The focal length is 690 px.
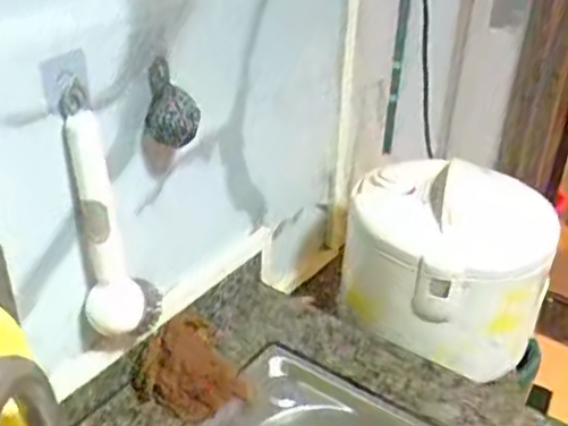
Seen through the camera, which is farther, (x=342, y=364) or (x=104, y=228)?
(x=342, y=364)

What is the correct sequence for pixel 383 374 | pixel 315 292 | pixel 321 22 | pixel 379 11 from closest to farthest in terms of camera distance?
1. pixel 383 374
2. pixel 321 22
3. pixel 315 292
4. pixel 379 11

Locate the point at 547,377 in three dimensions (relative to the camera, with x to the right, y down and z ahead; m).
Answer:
(0.888, 0.557, 2.320)

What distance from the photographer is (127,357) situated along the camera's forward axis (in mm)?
787

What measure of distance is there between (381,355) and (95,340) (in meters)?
0.338

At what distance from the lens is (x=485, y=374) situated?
930 millimetres

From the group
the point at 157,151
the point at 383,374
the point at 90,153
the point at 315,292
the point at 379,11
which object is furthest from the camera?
the point at 379,11

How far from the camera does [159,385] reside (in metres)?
0.788

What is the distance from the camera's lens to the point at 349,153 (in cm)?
114.1

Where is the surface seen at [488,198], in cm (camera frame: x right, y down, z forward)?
(31.2, -2.2, 105.4)

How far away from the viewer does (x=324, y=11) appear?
97.4 cm

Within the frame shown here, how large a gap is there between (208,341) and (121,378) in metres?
0.116

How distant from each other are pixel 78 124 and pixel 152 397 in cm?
33.0

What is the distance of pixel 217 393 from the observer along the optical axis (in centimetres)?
80.6

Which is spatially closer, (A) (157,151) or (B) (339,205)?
(A) (157,151)

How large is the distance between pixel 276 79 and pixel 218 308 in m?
0.404

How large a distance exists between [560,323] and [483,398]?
1896 mm

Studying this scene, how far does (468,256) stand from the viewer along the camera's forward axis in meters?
1.060

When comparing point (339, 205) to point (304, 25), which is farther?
point (339, 205)

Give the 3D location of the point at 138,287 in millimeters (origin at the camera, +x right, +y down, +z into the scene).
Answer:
(-148, 76, 711)

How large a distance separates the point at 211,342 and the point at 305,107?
0.450 m

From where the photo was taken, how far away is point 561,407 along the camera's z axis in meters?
2.353

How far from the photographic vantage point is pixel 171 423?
2.523 feet
